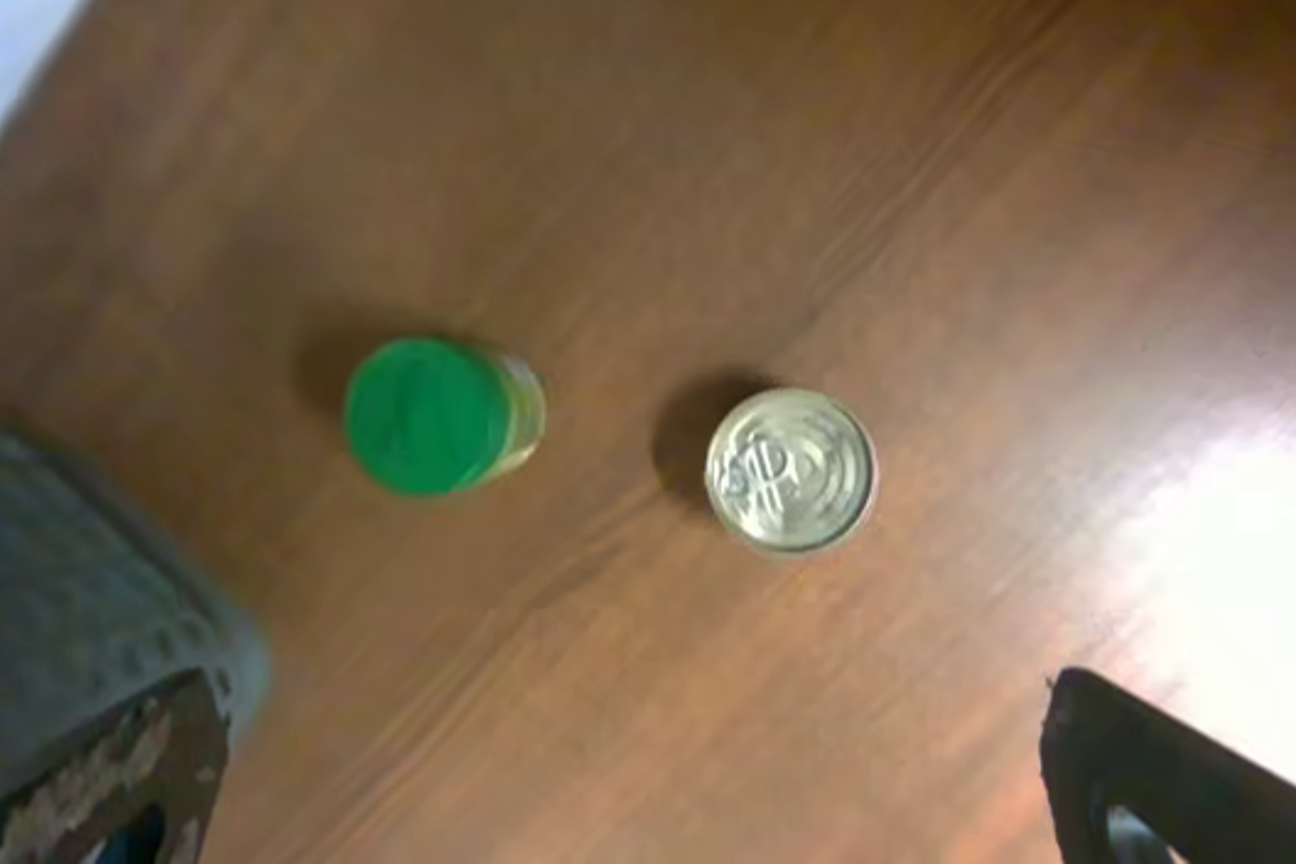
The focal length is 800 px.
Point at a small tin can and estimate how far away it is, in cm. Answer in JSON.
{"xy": [789, 460], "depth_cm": 36.1}
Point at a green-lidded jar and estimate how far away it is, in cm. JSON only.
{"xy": [445, 406], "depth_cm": 32.8}
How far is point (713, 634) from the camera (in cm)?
40.0
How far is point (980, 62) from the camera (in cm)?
36.8
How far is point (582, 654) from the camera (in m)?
0.41
